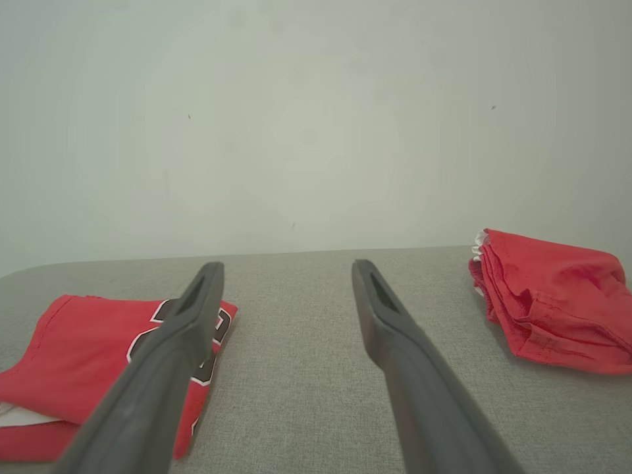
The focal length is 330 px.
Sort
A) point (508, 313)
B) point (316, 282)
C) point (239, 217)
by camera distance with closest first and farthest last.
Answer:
point (508, 313)
point (316, 282)
point (239, 217)

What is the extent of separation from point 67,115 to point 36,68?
108 mm

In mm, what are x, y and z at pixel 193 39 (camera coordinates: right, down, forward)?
(-225, -362, 603)

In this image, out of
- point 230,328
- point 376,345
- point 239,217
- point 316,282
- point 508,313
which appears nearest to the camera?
point 376,345

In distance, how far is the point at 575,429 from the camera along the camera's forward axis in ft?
0.695

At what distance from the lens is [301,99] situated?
614 millimetres

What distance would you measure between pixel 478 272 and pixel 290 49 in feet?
1.611

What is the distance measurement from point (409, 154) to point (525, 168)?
20.7 cm

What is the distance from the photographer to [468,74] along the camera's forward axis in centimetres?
57.4

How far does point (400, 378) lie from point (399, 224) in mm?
613

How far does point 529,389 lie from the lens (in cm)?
24.3

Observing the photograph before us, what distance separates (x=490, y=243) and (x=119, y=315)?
1.275 ft

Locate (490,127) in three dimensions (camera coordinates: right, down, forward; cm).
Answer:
(30.4, -19.1, 59.4)

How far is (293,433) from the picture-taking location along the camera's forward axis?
0.715 ft

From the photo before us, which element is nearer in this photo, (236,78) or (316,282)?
(316,282)

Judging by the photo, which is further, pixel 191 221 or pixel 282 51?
pixel 191 221

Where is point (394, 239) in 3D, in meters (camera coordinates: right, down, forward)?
(0.160, 0.007, 0.674)

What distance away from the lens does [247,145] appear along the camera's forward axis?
2.132 ft

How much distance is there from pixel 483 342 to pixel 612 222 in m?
0.533

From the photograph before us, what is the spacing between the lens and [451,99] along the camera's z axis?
588mm

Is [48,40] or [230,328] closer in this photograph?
[230,328]

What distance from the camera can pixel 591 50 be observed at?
1.782 feet

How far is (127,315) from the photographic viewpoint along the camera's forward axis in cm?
29.7
